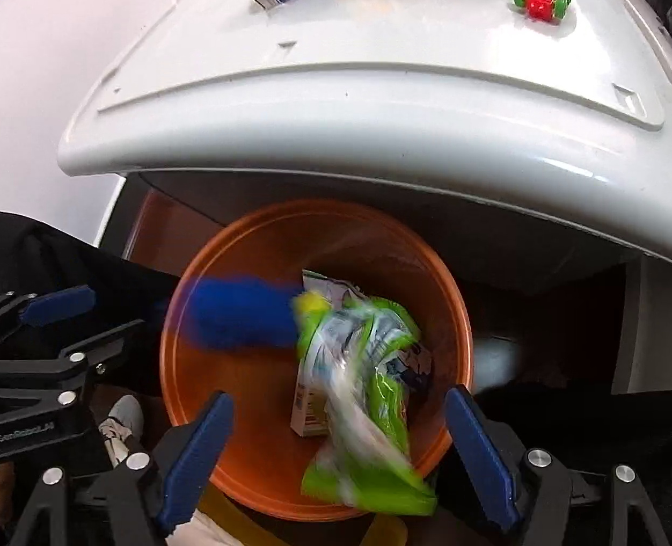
Check if the spot at pixel column 263, row 522 is closer to camera than the spot at pixel column 448, row 161. Return a boolean. Answer: false
Seen from the camera, which is farther off, the spot at pixel column 477, row 41 or the spot at pixel column 411, row 533? Answer: the spot at pixel column 411, row 533
If I'm looking through this camera, how far away is the spot at pixel column 168, row 441? Answer: 7.4cm
Camera-to-spot at pixel column 352, row 259 range? Answer: 31.6cm
